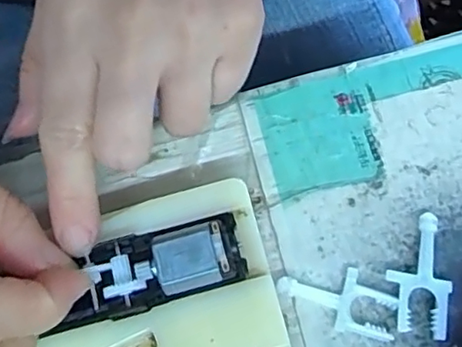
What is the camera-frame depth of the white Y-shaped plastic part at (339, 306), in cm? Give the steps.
Edge pixels: (289, 277), (384, 341)
Actual size parallel to the image plane: about 4.0 cm
Size in the image = sqrt((384 - 289)^2 + (341 - 277)^2) = 115 px
Focal length: about 570 px
Distance from the camera = focal length * actual size / size in the image = 570 * 4.0 / 115 = 19.8 cm
